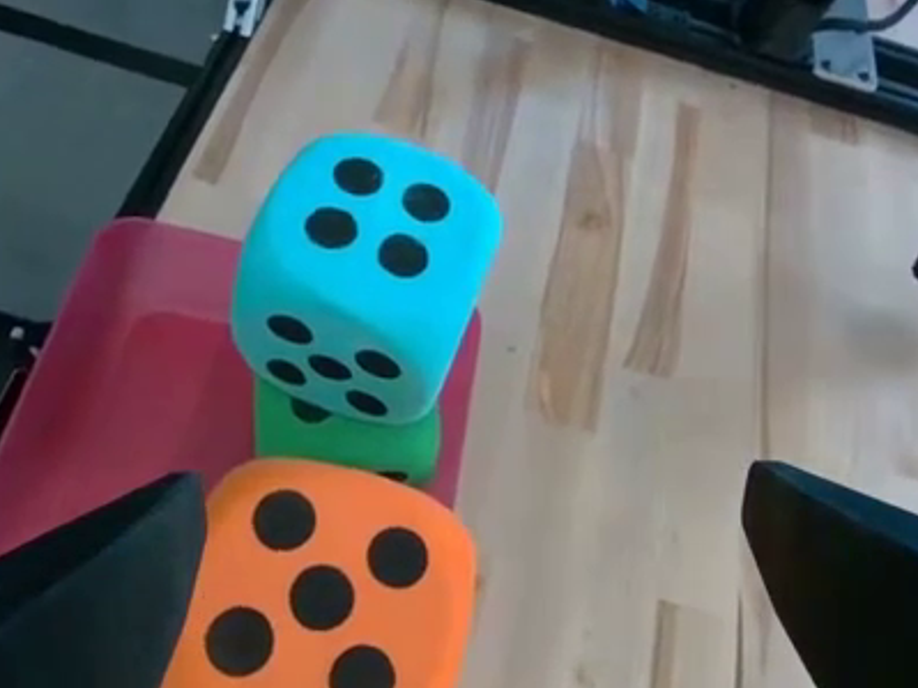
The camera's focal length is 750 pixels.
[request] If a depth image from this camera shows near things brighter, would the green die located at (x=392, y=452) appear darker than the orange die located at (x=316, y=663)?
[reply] Yes.
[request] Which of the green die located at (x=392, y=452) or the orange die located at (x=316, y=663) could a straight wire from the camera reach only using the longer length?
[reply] The green die.
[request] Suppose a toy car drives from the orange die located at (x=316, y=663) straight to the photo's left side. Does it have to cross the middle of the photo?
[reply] No.
